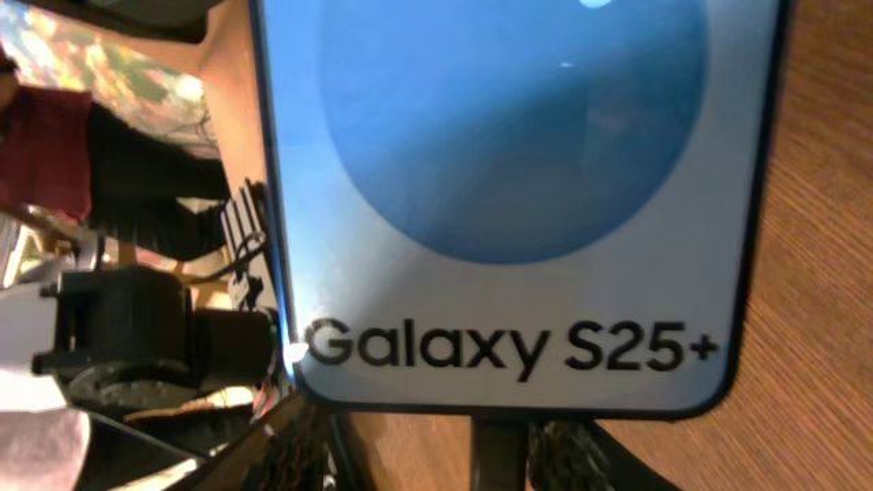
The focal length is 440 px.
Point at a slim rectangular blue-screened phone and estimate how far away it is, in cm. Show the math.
Position in the image: (516, 141)
Opposite edges: (274, 209), (757, 209)
Apparent size = 757 - 274 = 483 px
Physical size ~ 7.3 cm
Depth = focal length * physical size / apparent size = 440 * 7.3 / 483 = 6.7 cm
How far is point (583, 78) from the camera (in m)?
0.06
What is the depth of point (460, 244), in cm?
6.9
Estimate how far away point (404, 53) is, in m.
0.06
